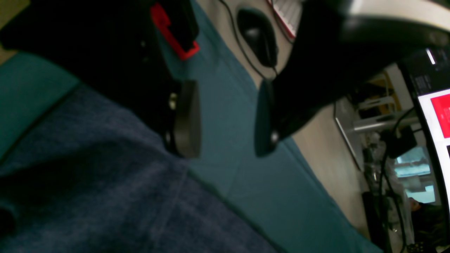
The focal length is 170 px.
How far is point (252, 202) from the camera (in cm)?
21.4
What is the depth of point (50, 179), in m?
0.10
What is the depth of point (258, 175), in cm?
23.8
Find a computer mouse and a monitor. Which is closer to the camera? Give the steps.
Computer mouse: pixel (258, 35), depth: about 29.2 cm
Monitor: pixel (435, 116), depth: about 49.2 cm
Depths: 29.2 < 49.2
Answer: computer mouse
